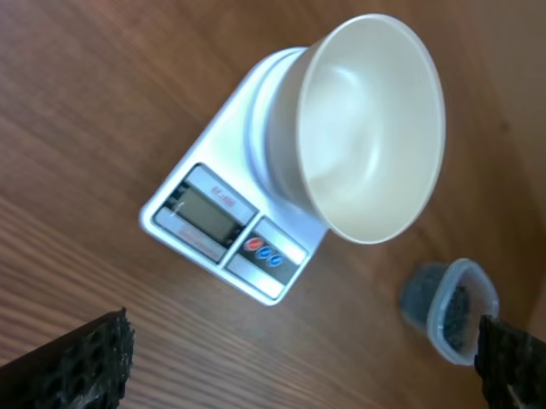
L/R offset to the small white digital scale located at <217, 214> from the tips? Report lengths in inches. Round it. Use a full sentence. In the left-right direction, the small white digital scale located at <217, 214> is displaced from the claw by 3 inches to the left.
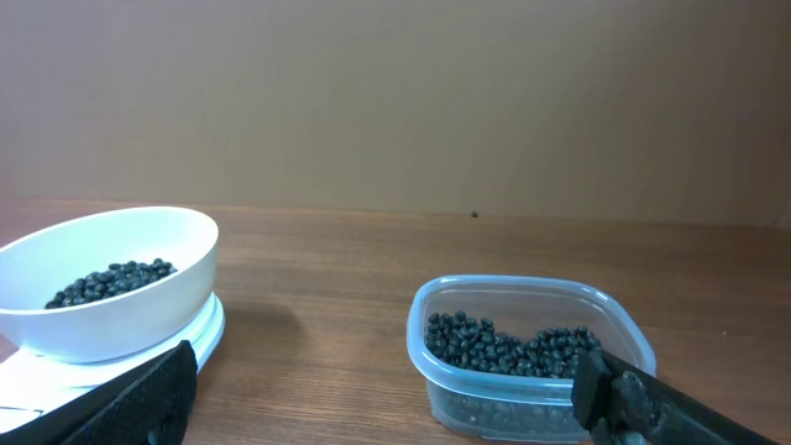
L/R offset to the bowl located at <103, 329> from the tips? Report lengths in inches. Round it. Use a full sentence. In the left-right direction, the bowl located at <103, 329> is displaced from the claw by 8 inches to the left.
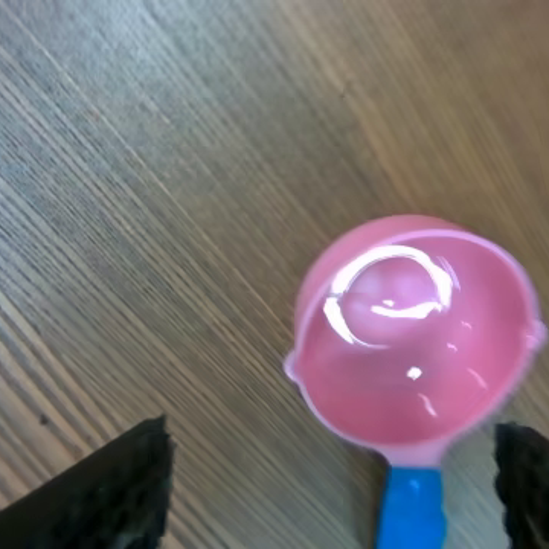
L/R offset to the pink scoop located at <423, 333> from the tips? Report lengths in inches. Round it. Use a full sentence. In the left-right direction, the pink scoop located at <423, 333> is displaced from the claw by 1 inch to the right.
